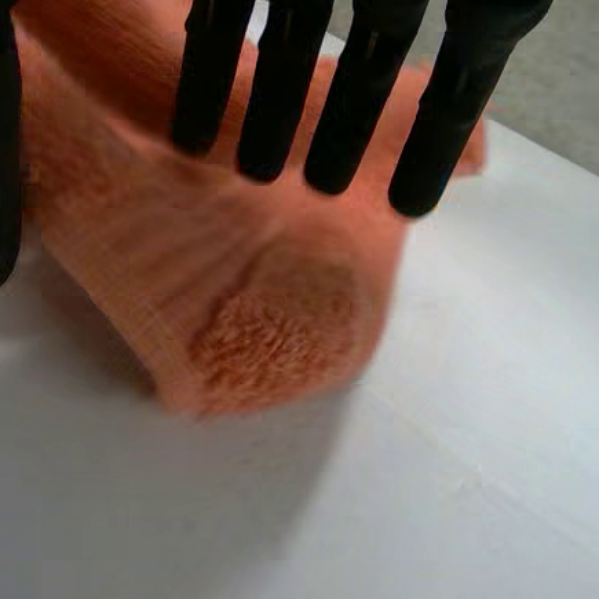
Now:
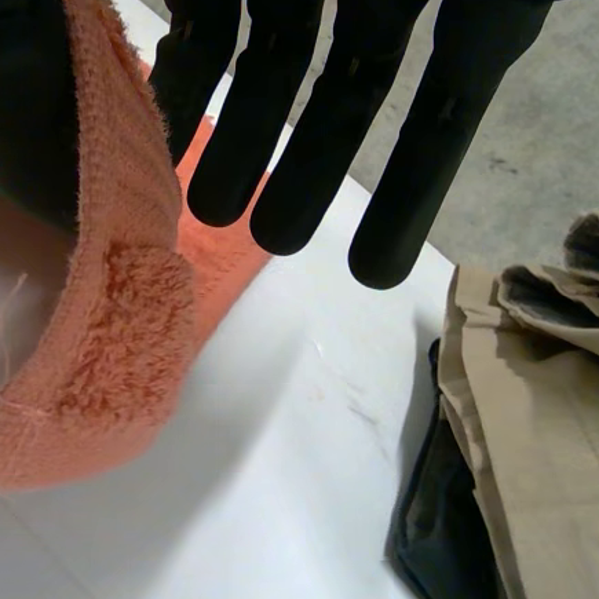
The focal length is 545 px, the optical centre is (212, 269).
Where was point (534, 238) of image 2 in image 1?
out of view
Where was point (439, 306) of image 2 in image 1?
out of view
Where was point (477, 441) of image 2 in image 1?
out of view
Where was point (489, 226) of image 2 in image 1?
out of view
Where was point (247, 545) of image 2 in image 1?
out of view
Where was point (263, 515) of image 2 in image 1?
out of view
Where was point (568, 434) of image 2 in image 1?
out of view
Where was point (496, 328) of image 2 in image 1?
out of view
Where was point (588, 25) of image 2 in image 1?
out of view
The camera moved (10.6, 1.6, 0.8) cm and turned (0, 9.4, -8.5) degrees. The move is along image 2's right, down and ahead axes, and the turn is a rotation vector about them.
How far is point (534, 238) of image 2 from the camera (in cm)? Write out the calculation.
In image 1: out of view, so can't triangulate
Depth ~ 57.2 cm
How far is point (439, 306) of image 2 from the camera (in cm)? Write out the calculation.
In image 1: out of view, so can't triangulate
Depth ~ 43.8 cm
